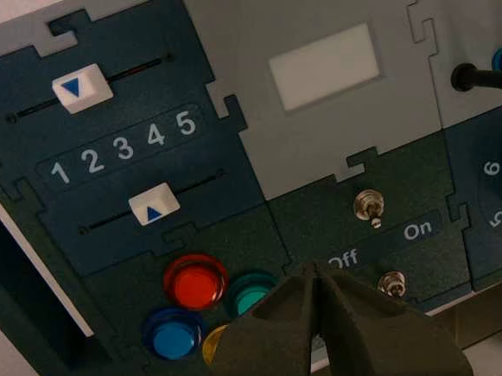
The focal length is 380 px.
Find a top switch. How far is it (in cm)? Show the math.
Location: (82, 90)
Opposite edges: (59, 99), (106, 79)
Size in the image = √((106 − 59)² + (99 − 79)²) = 51 px
Physical size ≈ 1.9 cm
Depth = focal length × physical size / size in the image = 380 × 1.9 / 51 = 14.2 cm
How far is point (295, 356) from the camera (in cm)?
7.3
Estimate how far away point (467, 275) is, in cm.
22.9
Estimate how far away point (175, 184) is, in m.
0.177
